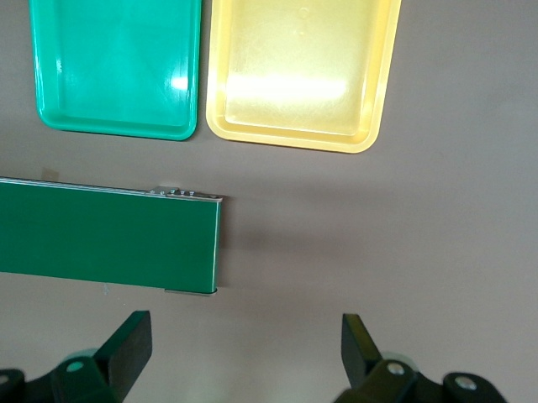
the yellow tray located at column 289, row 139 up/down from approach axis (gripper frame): 117 millimetres up
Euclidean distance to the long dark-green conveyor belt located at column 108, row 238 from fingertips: 416 millimetres
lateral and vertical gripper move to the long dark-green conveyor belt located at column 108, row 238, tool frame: 238 millimetres left / 35 millimetres down
